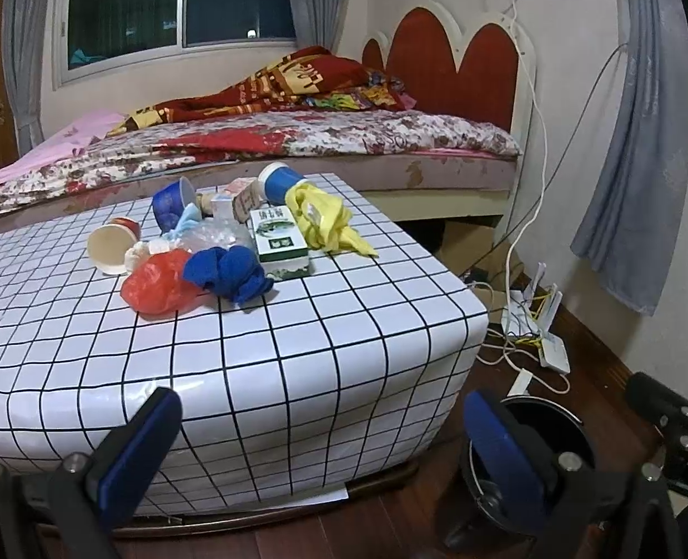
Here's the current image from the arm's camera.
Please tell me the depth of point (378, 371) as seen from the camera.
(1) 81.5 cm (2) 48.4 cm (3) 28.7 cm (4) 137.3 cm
3
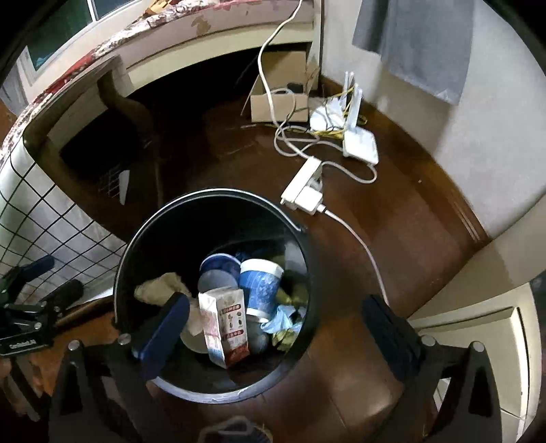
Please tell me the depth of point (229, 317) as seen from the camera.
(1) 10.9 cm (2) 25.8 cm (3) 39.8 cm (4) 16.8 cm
2
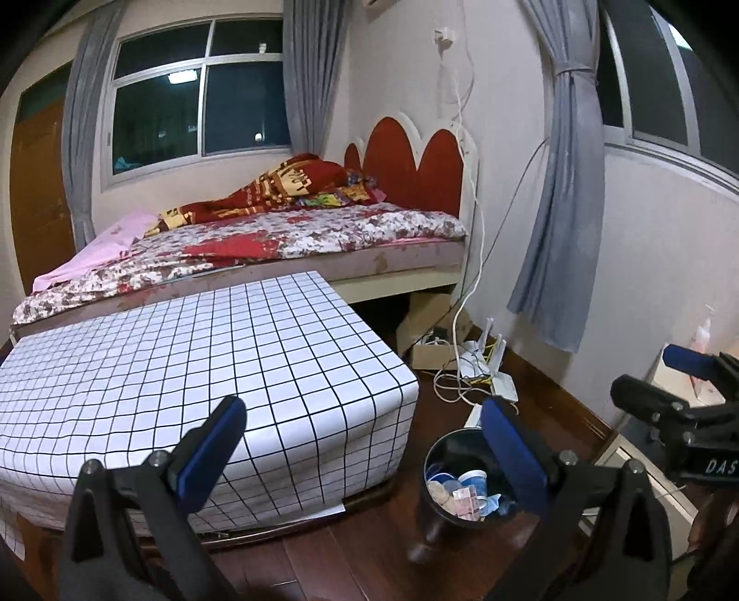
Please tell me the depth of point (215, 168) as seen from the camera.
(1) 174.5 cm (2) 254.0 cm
1
